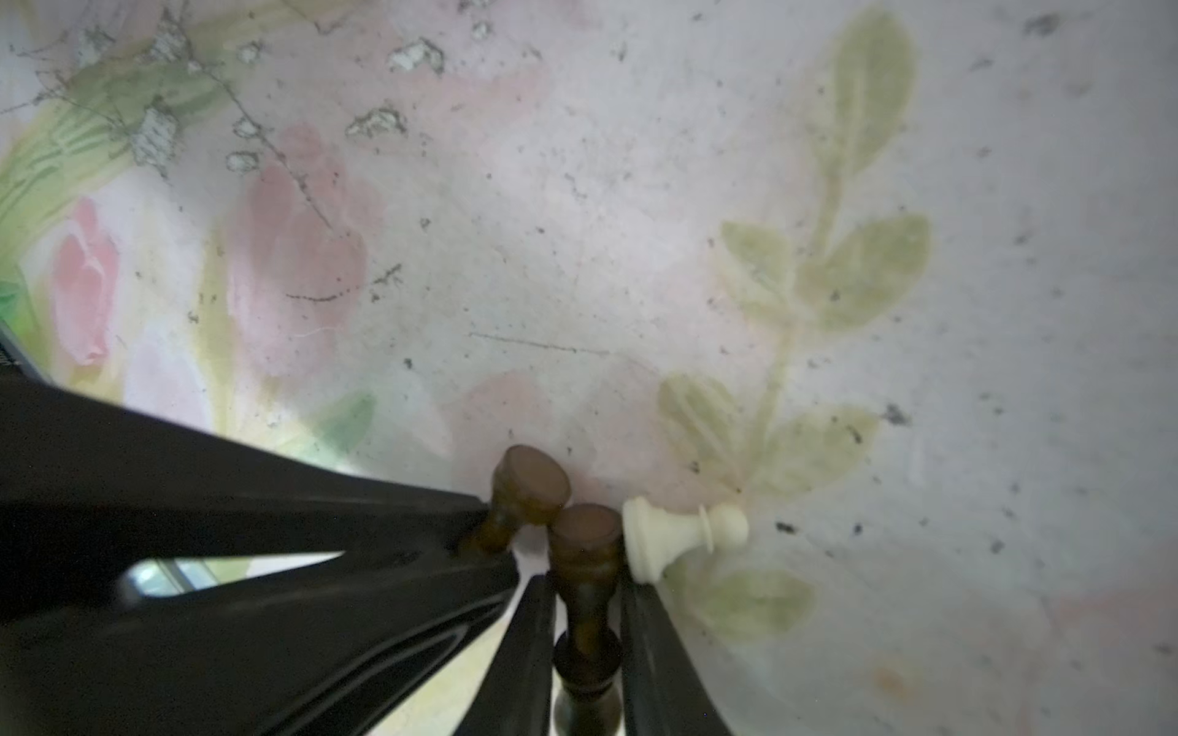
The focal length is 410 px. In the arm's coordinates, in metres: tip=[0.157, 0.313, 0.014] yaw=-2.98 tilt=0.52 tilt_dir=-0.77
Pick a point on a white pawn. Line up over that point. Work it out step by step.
White pawn: pixel (660, 532)
Spot straight below the gripper: (585, 594)
Error right in the image ≈ 0.018 m
Error up in the image ≈ 0.017 m
Image right, in the arm's axes = (cos(yaw), sin(yaw)) = (cos(-2.98), sin(-2.98)) = (-0.987, -0.161)
Image up, in the arm's axes = (-sin(yaw), cos(yaw)) = (0.161, -0.987)
Move = error right × image right + error up × image up = 0.018 × (-0.987, -0.161) + 0.017 × (0.161, -0.987) = (-0.015, -0.020) m
New position = tip + move = (0.157, 0.313) + (-0.015, -0.020) = (0.142, 0.293) m
Length of the move = √((-0.015)² + (-0.020)²) = 0.025 m
Lined up already (within 0.02 m)? 0.025 ≥ 0.02, so no
